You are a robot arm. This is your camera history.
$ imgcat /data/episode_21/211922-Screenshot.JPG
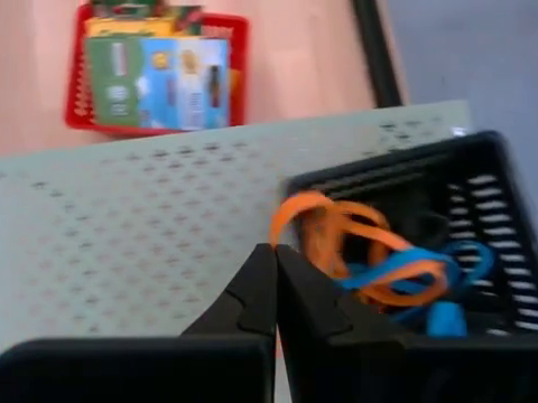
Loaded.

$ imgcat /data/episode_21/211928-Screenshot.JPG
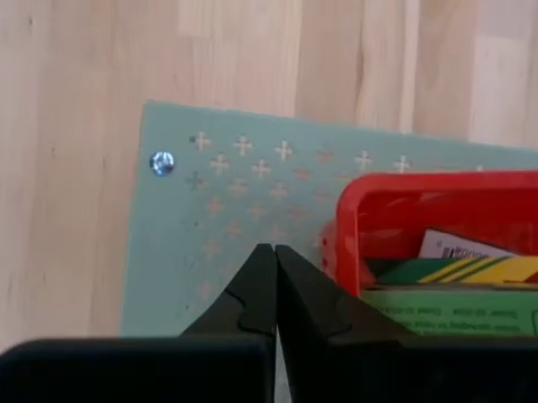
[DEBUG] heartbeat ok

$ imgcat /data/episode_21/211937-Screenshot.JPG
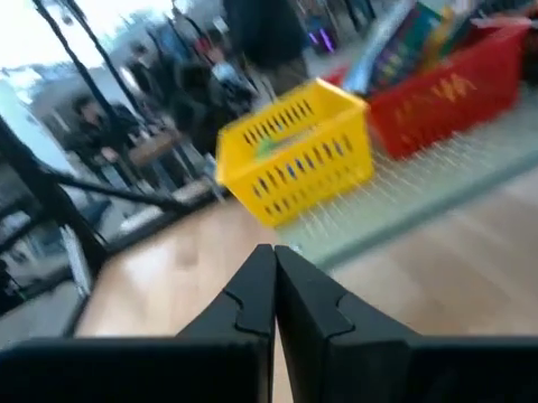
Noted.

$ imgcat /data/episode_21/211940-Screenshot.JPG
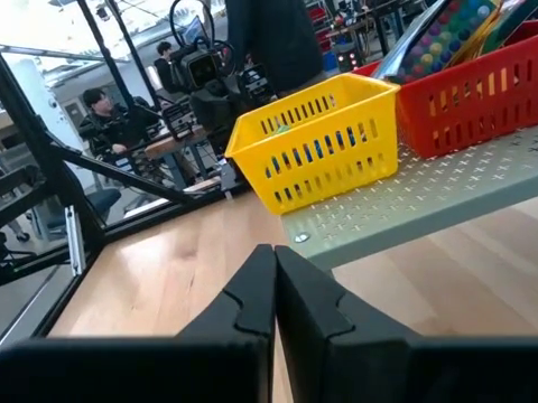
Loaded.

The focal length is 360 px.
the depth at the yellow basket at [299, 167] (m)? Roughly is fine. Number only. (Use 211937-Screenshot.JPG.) 0.26
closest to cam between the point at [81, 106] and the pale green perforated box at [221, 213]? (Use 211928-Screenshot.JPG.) pale green perforated box at [221, 213]
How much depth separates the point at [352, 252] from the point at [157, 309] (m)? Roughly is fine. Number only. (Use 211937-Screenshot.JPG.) 0.29
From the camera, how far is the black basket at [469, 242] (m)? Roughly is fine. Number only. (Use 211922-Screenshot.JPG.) 0.20
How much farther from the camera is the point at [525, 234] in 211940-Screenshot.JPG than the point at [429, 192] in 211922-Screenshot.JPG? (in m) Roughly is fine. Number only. 0.15
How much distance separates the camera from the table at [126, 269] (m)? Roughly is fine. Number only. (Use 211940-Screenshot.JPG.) 0.61
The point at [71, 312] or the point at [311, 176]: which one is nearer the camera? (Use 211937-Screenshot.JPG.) point at [311, 176]
